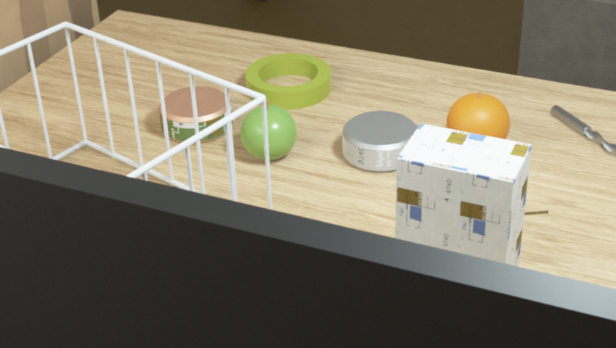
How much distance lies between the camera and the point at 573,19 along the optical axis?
2.40 meters

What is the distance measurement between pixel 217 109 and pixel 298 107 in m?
0.12

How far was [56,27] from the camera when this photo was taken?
1.10 meters

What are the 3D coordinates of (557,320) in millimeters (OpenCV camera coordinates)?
(104, 61, 423)

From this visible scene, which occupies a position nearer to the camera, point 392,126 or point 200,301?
point 200,301

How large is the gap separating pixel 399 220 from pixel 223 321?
39.2 cm

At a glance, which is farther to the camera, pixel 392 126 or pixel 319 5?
pixel 319 5

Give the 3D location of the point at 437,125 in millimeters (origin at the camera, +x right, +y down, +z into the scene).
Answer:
(153, -58, 1206)

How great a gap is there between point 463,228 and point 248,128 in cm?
34.3

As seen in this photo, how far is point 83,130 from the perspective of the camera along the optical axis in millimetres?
1178

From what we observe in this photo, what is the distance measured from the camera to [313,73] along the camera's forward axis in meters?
1.30

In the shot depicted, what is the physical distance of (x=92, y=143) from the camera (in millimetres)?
1179

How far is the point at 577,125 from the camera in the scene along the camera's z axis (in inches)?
46.29

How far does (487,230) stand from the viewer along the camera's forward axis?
84.8cm

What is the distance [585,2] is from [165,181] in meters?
1.54

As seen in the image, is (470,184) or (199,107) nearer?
(470,184)

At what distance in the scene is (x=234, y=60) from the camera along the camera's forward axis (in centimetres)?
136.4
